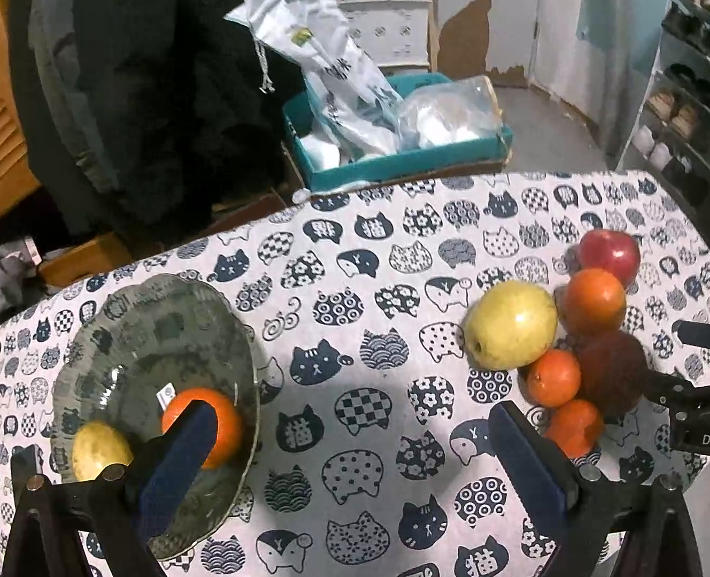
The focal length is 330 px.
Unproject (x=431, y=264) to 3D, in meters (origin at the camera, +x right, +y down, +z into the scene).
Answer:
(0.073, -0.023, 0.307)

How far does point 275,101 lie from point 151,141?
8.78 inches

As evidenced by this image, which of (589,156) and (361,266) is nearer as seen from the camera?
(361,266)

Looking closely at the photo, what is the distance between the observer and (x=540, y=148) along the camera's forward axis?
42.07 inches

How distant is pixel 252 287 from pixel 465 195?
0.243 m

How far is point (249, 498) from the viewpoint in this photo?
0.201m

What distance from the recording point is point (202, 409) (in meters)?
0.092

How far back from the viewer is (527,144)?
108.1 cm

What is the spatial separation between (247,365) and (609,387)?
275 millimetres

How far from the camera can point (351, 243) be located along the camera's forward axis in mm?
314

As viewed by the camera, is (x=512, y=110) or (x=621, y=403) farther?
(x=512, y=110)

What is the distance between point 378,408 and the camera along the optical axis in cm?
22.3

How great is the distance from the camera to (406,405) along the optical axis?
0.738 feet

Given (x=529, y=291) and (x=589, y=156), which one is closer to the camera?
(x=529, y=291)

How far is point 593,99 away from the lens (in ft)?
3.649

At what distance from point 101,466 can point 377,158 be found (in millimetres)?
472

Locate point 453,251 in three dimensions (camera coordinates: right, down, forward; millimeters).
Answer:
(98, -37, 317)

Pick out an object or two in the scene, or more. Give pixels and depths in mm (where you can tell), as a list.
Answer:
- glass bowl (150, 332)
- small yellow fruit (99, 449): 178 mm
